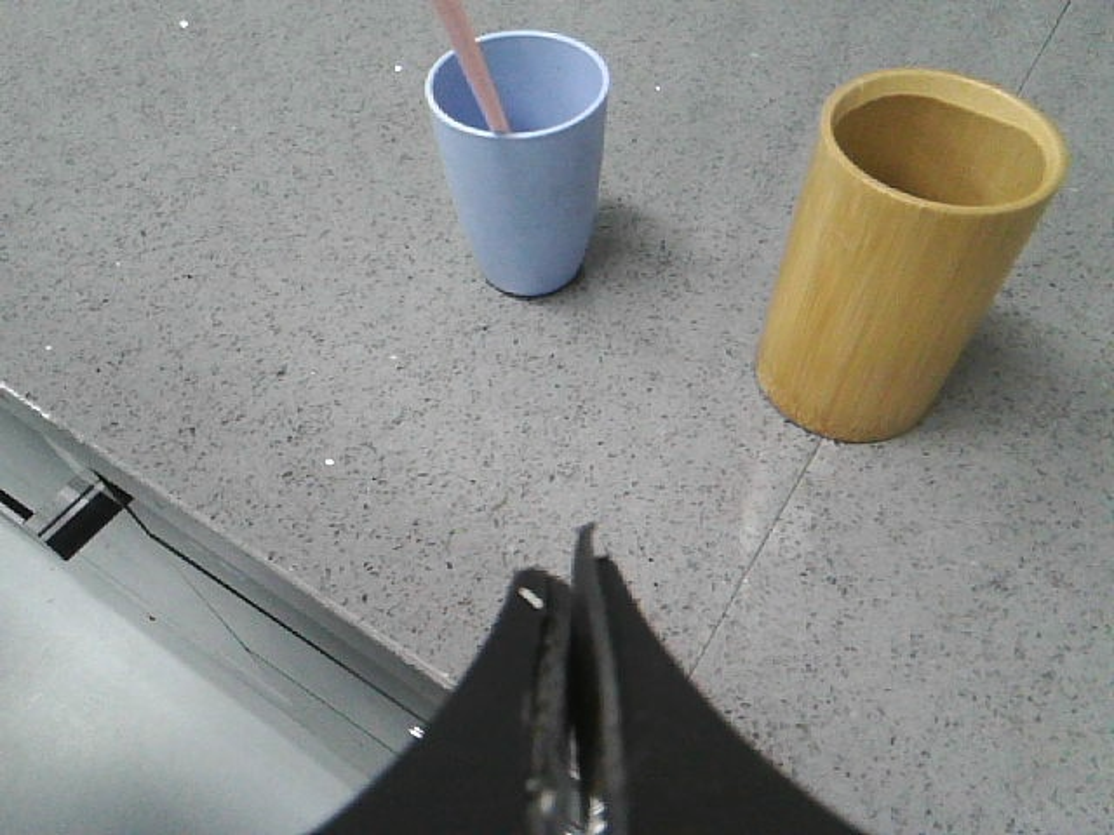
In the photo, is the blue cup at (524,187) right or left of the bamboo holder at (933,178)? left
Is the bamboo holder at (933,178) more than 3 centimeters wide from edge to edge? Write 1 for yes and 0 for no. 1
